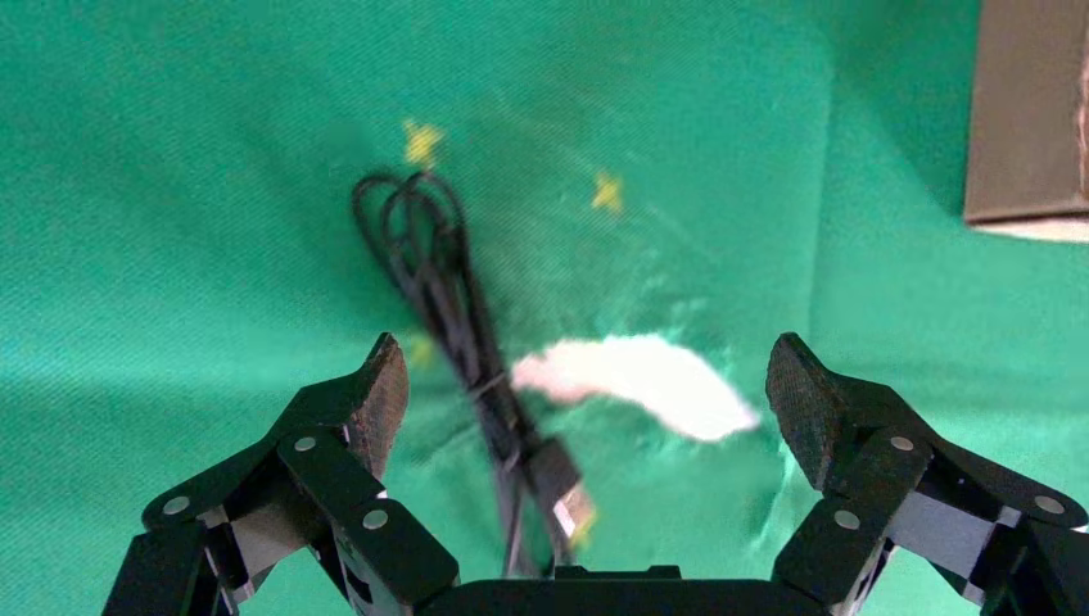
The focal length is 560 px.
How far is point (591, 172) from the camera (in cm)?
20.2
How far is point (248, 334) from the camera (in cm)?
17.6
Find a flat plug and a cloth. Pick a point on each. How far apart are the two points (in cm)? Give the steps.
Flat plug: at (469, 348), depth ≈ 19.5 cm
Cloth: at (635, 383), depth ≈ 21.3 cm
Difference in the image plane ≈ 6.2 cm
Depth difference = 21.3 − 19.5 = 1.8 cm
Total distance = √(difference in the image plane² + depth difference²) = √(6.2² + 1.8²) = 6.5 cm
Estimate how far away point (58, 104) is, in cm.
15.9
